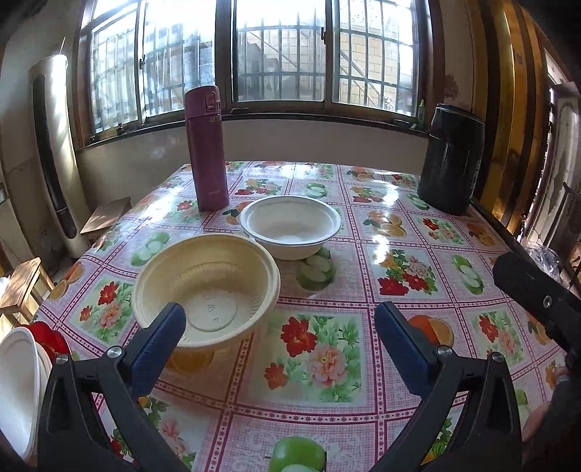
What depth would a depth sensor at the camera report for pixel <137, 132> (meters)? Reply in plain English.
Its depth is about 1.166 m.
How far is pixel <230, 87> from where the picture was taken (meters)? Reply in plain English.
Pixel <230, 87> sits about 1.118 m away.
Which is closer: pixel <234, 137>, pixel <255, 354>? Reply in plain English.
Going with pixel <255, 354>.
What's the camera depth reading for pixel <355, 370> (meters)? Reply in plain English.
Around 0.163 m.
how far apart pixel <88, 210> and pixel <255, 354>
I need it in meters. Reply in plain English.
Best guess: 2.050 m.
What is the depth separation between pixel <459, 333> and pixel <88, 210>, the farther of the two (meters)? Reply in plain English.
It's 1.223 m farther away.
